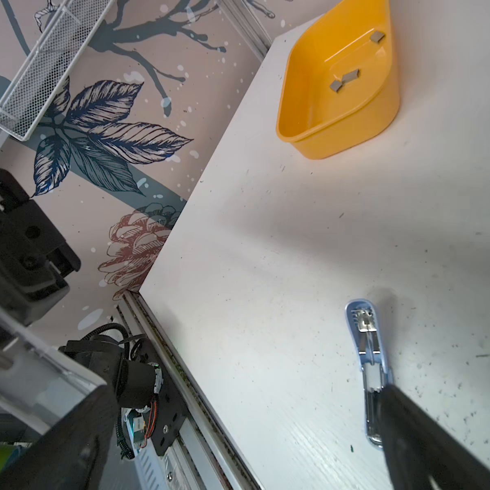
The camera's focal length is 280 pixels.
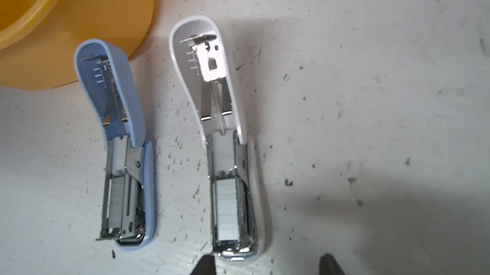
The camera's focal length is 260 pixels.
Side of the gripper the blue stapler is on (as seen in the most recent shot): left
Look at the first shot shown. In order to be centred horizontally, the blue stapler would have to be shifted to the left.
